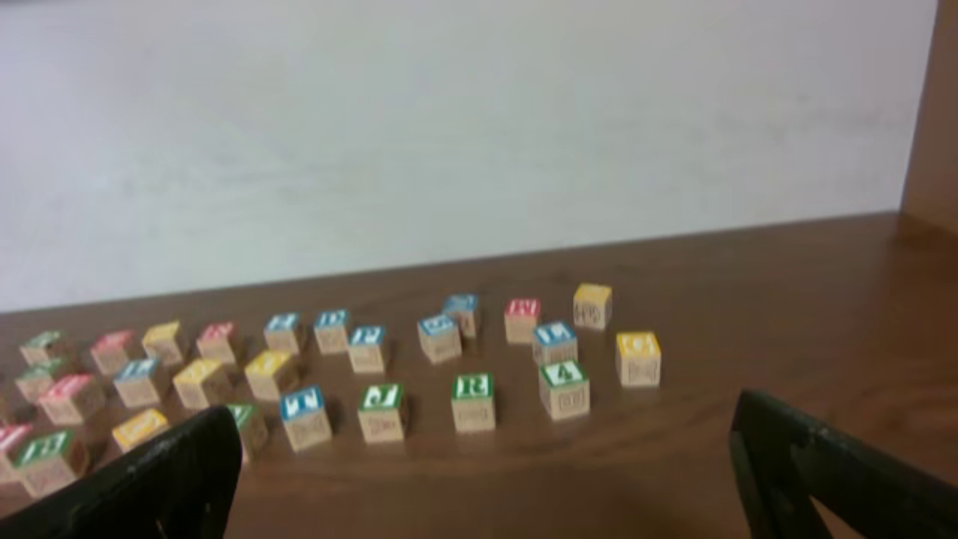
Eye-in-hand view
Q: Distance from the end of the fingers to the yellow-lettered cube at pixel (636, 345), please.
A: around 12.5 in
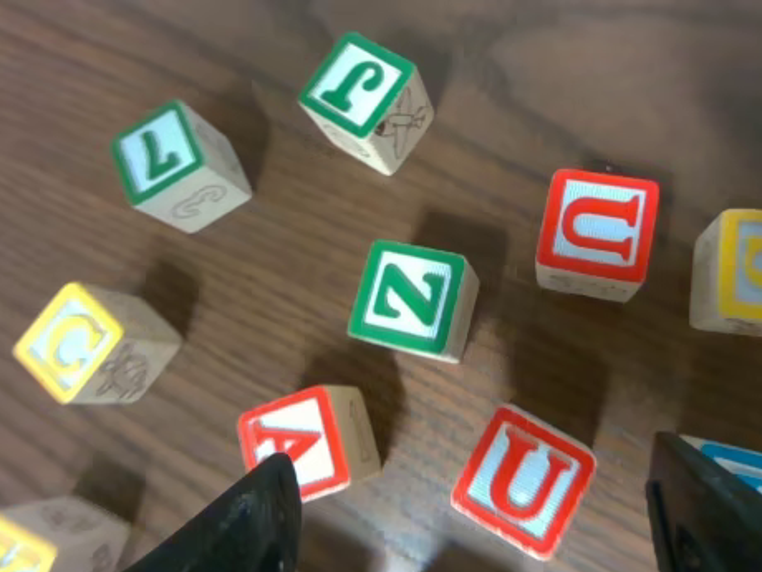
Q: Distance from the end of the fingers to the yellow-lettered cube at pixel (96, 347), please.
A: around 5.5 in
